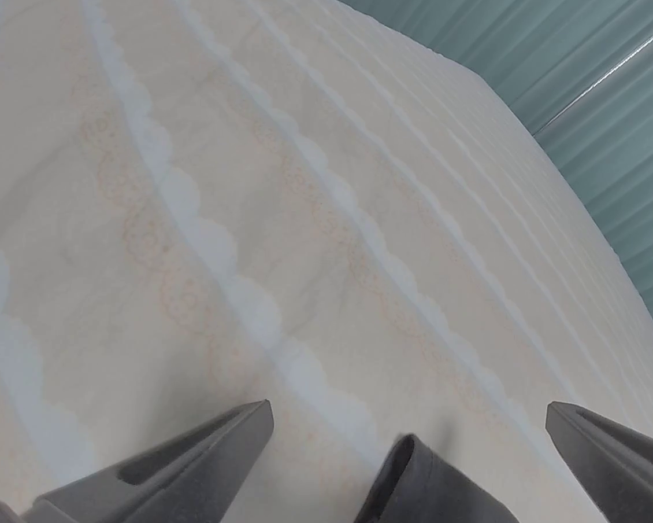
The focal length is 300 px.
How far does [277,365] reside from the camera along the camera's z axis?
108mm

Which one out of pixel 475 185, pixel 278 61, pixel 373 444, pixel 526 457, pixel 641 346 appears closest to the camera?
pixel 373 444

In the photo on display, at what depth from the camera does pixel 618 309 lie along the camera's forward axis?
40.1 cm

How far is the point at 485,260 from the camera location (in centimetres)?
21.0

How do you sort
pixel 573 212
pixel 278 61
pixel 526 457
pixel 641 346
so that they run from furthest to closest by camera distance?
pixel 573 212 → pixel 641 346 → pixel 278 61 → pixel 526 457

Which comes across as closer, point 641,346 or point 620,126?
point 641,346

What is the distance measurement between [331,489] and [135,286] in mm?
95

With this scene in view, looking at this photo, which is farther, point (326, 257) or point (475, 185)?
point (475, 185)

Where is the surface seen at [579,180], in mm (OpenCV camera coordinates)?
(1153, -400, 1047)

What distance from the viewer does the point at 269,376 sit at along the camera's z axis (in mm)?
104

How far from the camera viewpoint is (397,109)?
0.28 meters

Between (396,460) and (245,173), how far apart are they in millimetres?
142

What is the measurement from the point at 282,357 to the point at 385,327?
52 millimetres

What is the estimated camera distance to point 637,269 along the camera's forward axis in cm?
95.4

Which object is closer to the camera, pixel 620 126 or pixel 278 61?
pixel 278 61

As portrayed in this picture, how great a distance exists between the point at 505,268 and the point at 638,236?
57.74 inches

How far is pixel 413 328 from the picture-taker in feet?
0.47

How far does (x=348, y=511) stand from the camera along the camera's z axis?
0.287 ft

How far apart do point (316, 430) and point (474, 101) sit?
69.9cm

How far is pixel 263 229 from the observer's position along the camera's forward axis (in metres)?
0.13

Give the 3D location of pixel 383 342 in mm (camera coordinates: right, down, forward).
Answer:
(25, 37, 133)

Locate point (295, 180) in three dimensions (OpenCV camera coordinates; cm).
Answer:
(-1.7, -4.1, 15.6)

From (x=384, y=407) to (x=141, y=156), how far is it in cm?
14.5
